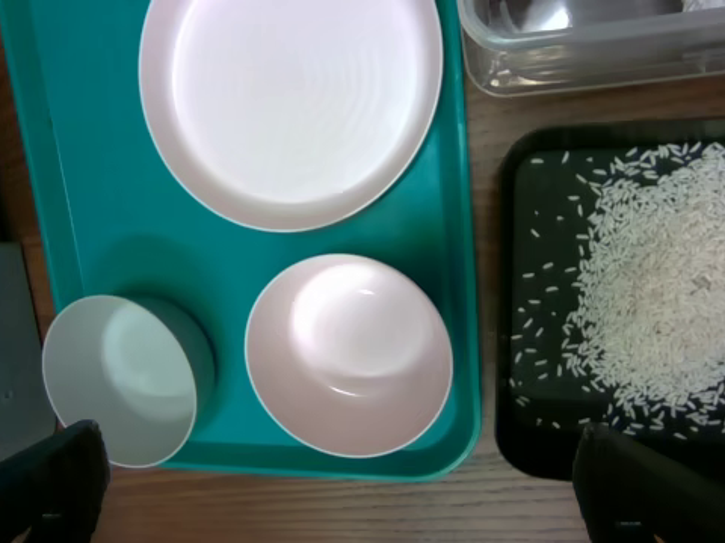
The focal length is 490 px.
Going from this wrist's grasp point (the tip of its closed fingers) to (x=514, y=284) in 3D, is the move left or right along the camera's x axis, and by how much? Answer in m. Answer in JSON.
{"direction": "right", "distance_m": 0.094}

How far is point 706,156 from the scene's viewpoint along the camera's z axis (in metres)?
0.260

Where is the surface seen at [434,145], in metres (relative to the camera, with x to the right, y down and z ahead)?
(0.041, -0.074, 0.288)

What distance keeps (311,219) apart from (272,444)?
0.167m

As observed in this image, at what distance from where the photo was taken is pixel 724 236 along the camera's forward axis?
26.1 centimetres

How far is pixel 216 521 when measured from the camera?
0.376 m

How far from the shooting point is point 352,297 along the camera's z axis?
1.004 ft

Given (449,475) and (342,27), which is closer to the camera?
(342,27)

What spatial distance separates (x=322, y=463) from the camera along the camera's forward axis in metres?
0.335

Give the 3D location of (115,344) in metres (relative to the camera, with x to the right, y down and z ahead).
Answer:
(-0.186, 0.055, 0.358)

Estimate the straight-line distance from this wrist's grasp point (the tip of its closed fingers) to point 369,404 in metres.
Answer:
0.218

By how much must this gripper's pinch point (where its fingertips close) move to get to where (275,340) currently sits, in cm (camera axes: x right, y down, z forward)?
(-5.1, 0.9, 21.4)

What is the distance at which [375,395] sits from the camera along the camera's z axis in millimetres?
308

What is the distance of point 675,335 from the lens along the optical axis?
0.898 feet

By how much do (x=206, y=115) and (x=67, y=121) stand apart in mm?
115

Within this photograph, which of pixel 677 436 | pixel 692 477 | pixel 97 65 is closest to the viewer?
pixel 692 477

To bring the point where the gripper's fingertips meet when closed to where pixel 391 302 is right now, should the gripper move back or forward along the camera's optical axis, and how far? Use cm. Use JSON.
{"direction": "forward", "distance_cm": 20.5}

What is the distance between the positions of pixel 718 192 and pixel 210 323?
1.025 ft

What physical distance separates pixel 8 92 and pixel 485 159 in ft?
1.142

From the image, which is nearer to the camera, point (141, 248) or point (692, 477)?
point (692, 477)

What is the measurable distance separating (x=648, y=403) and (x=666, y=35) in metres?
0.203

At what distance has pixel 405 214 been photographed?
299mm

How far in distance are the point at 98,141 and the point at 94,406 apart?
19.2 cm

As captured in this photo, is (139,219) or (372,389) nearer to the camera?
(372,389)

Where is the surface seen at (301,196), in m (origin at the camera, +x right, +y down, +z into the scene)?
(-0.039, -0.047, 0.306)

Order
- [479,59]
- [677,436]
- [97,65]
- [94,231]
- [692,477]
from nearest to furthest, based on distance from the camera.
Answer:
[692,477], [479,59], [677,436], [97,65], [94,231]

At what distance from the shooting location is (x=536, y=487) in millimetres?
316
